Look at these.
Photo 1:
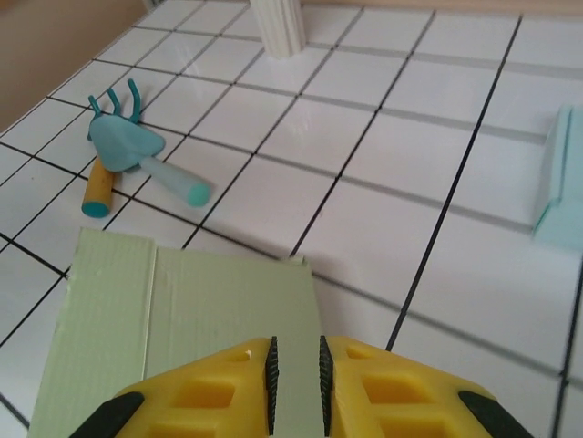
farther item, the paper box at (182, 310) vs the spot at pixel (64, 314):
the paper box at (182, 310)
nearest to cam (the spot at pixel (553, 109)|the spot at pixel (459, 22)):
the spot at pixel (553, 109)
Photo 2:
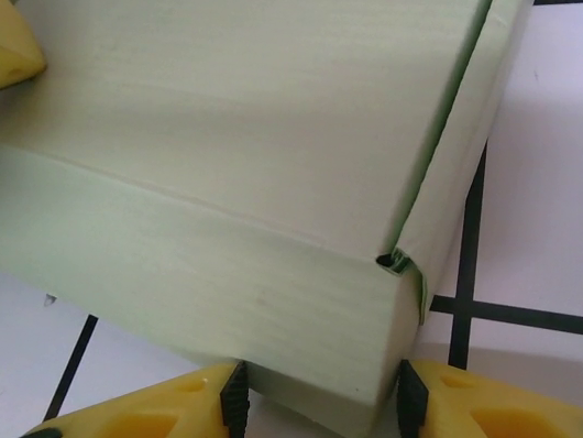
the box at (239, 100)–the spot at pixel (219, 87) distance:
0.3 inches
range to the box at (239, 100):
4.0 inches
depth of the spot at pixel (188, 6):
4.8 inches
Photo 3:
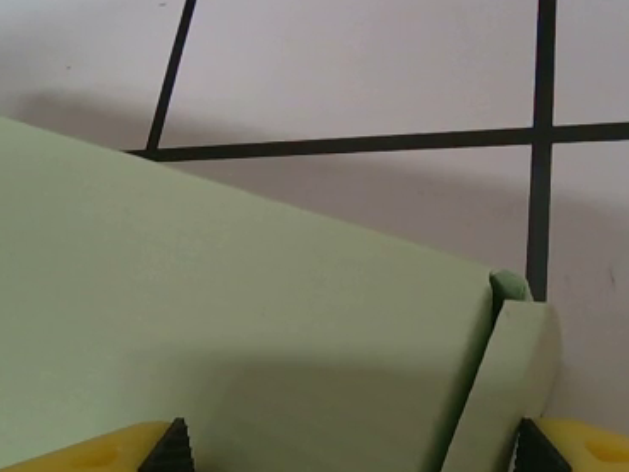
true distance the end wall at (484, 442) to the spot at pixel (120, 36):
6.4 inches
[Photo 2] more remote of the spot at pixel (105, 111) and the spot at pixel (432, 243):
the spot at pixel (105, 111)
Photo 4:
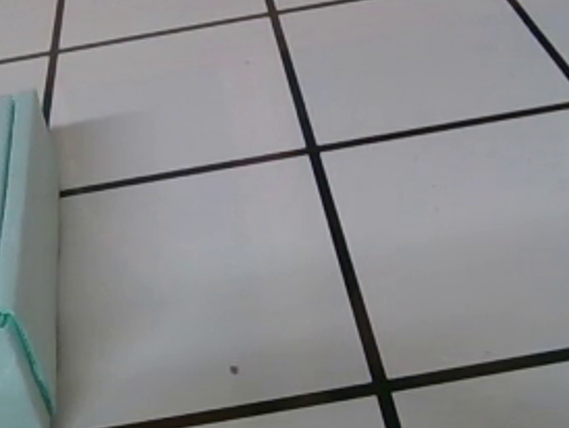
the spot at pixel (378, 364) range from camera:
8.8 inches
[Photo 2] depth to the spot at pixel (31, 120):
4.5 inches
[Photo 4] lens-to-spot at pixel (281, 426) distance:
8.3 inches
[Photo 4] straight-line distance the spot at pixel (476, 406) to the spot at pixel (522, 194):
3.2 inches
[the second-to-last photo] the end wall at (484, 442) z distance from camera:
3.5 inches
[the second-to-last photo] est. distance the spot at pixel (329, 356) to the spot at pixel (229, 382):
0.6 inches
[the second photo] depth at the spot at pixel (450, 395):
2.8 inches
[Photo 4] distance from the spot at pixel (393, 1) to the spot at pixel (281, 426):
8.4 inches
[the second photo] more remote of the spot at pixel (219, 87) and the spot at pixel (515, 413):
the spot at pixel (219, 87)
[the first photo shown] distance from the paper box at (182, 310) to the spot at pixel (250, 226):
5.8 inches
